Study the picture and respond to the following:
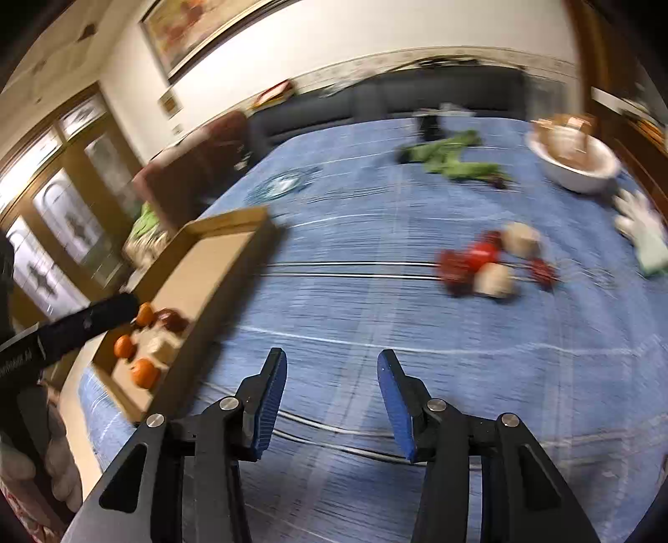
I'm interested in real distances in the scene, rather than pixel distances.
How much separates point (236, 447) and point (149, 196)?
5.364 feet

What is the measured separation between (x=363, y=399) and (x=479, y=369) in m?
0.08

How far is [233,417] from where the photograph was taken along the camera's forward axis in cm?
6.9

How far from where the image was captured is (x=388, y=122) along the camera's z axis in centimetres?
54.7

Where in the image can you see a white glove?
(641,226)

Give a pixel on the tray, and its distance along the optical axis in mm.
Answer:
[217, 267], 328 mm

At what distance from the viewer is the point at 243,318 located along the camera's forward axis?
25.2 cm

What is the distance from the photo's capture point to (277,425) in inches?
6.55

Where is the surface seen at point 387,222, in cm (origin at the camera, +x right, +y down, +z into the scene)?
(6.4, -7.4, 27.6)

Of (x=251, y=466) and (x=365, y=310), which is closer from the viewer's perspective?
(x=251, y=466)

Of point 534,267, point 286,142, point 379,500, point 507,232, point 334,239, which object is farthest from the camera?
point 286,142

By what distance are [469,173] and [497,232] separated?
13.5cm

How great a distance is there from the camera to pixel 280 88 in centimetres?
125.3

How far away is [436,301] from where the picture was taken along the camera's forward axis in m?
0.20

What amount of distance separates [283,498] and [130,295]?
6.30 inches

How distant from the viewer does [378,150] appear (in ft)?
1.42

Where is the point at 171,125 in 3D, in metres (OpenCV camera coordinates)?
(-1.657, -1.701, 1.902)

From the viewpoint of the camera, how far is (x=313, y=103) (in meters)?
1.17

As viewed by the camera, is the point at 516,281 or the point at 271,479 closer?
the point at 271,479
